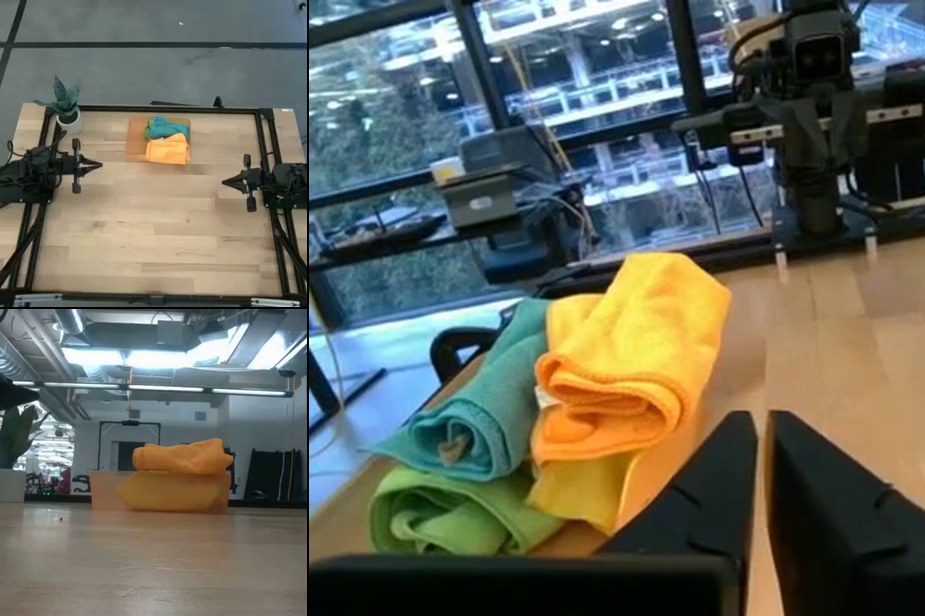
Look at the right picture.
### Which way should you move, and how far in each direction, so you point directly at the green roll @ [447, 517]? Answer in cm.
Left by 16.2 centimeters / down by 16.1 centimeters

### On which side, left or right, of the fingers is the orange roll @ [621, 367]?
Left

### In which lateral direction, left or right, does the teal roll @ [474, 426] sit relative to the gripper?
Left

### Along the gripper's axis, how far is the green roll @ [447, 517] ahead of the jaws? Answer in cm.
Approx. 18.9 centimeters

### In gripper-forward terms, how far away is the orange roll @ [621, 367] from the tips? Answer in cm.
Approx. 18.9 centimeters

